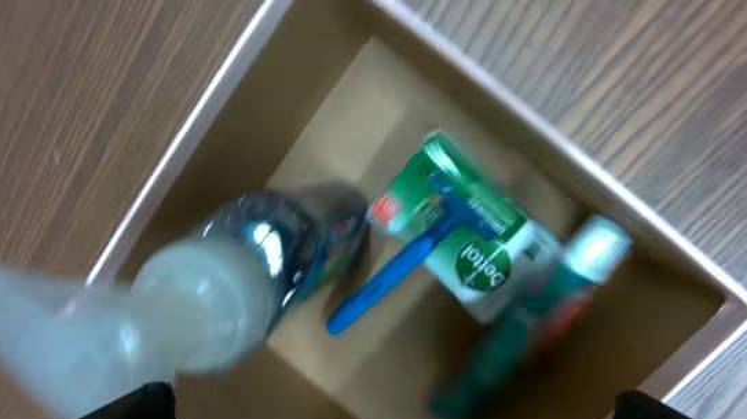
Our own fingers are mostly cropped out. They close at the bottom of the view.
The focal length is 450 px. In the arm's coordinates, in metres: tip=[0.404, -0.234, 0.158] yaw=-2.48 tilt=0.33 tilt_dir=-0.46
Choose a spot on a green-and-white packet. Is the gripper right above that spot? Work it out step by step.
Green-and-white packet: pixel (473, 236)
Going straight down, the gripper lands at: (433, 273)
Error right in the image ≈ 0.020 m
Error up in the image ≈ 0.020 m
Image right, in the arm's axes = (cos(yaw), sin(yaw)) = (cos(-2.48), sin(-2.48)) = (-0.789, -0.614)
Image up, in the arm's axes = (-sin(yaw), cos(yaw)) = (0.614, -0.789)
Move = error right * image right + error up * image up = 0.020 * (-0.789, -0.614) + 0.020 * (0.614, -0.789) = (-0.004, -0.028) m
New position = tip + move = (0.404, -0.234) + (-0.004, -0.028) = (0.400, -0.262) m
Length of the move = sqrt((-0.004)^2 + (-0.028)^2) = 0.028 m
Lined up (within 0.02 m)? 0.028 >= 0.02, so no
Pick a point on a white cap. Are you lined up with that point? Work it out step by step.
White cap: pixel (597, 249)
Going straight down, the gripper lands at: (433, 273)
Error right in the image ≈ 0.076 m
Error up in the image ≈ 0.017 m
Image right, in the arm's axes = (cos(yaw), sin(yaw)) = (cos(-2.48), sin(-2.48)) = (-0.789, -0.614)
Image up, in the arm's axes = (-sin(yaw), cos(yaw)) = (0.614, -0.789)
Move = error right * image right + error up * image up = 0.076 * (-0.789, -0.614) + 0.017 * (0.614, -0.789) = (-0.050, -0.060) m
New position = tip + move = (0.404, -0.234) + (-0.050, -0.060) = (0.354, -0.294) m
Length of the move = sqrt((-0.050)^2 + (-0.060)^2) = 0.078 m
Lined up (within 0.02 m)? 0.078 >= 0.02, so no
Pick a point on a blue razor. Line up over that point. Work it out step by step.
Blue razor: pixel (395, 268)
Going straight down, the gripper lands at: (433, 273)
Error right in the image ≈ -0.018 m
Error up in the image ≈ 0.004 m
Image right, in the arm's axes = (cos(yaw), sin(yaw)) = (cos(-2.48), sin(-2.48)) = (-0.789, -0.614)
Image up, in the arm's axes = (-sin(yaw), cos(yaw)) = (0.614, -0.789)
Move = error right * image right + error up * image up = -0.018 * (-0.789, -0.614) + 0.004 * (0.614, -0.789) = (0.017, 0.008) m
New position = tip + move = (0.404, -0.234) + (0.017, 0.008) = (0.421, -0.226) m
Length of the move = sqrt(0.017^2 + 0.008^2) = 0.019 m
Already lined up (within 0.02 m)? 0.019 < 0.02, so yes
